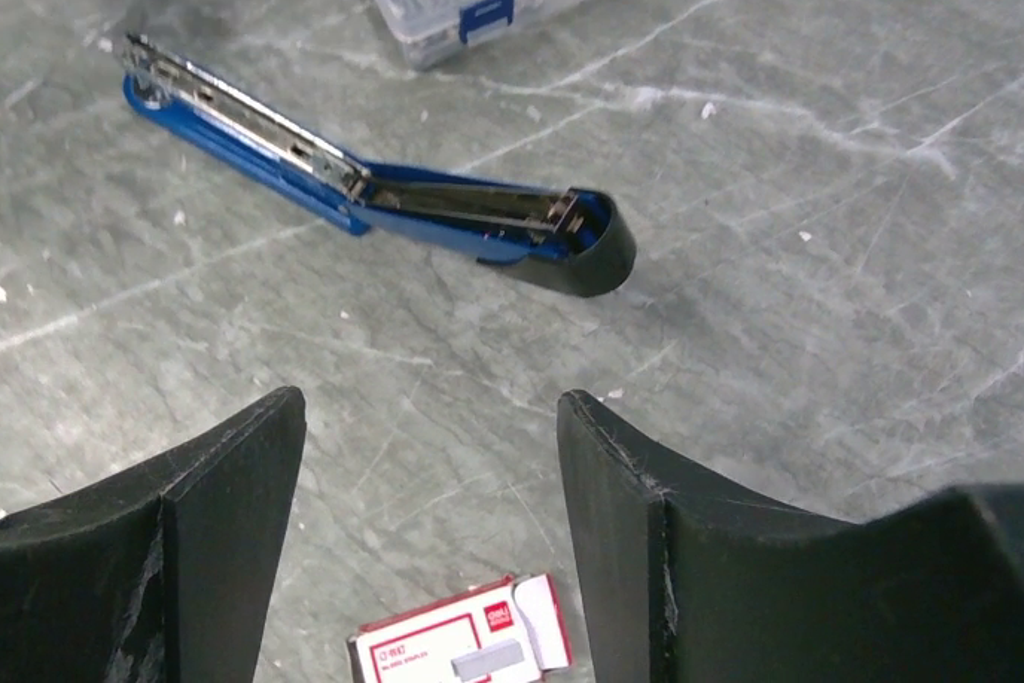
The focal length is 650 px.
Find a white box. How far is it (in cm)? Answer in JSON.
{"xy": [484, 637], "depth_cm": 25.6}
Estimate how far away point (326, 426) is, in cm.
29.2
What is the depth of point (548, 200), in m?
0.20
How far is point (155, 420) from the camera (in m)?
0.30
